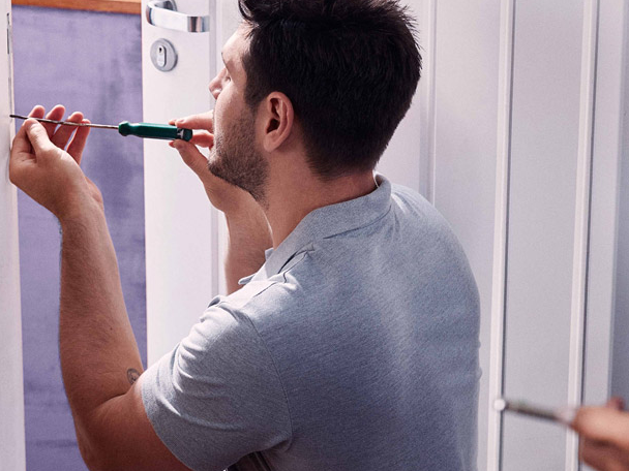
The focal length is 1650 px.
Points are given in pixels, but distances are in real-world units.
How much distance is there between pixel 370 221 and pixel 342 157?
8 centimetres

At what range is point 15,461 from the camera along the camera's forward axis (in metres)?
2.22

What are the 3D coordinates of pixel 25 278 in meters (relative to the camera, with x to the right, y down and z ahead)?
(-0.54, 0.08, 3.07)

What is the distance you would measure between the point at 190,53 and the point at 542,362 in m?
0.62

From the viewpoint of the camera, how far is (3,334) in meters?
2.13

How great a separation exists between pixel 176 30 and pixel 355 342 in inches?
25.9

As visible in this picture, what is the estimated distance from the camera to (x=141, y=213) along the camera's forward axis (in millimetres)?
3036

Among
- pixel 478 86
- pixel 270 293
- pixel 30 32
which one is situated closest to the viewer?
pixel 270 293

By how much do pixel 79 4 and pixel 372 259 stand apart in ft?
4.46

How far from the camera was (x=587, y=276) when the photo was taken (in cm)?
203

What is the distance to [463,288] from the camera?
185cm

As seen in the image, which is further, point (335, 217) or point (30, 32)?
point (30, 32)

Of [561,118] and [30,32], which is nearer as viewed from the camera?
[561,118]

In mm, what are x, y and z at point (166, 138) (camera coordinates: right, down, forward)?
(-179, -117, 1985)

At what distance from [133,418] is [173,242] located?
55 centimetres

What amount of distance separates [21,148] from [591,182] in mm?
691

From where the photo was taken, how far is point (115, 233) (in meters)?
3.08

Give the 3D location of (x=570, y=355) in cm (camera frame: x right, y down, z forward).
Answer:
(32, 15, 207)

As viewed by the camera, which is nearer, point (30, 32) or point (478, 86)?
point (478, 86)

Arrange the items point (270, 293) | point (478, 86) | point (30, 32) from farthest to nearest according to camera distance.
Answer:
1. point (30, 32)
2. point (478, 86)
3. point (270, 293)

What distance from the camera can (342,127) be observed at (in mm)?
1792

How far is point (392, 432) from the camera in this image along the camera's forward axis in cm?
175

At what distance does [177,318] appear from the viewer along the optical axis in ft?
7.58
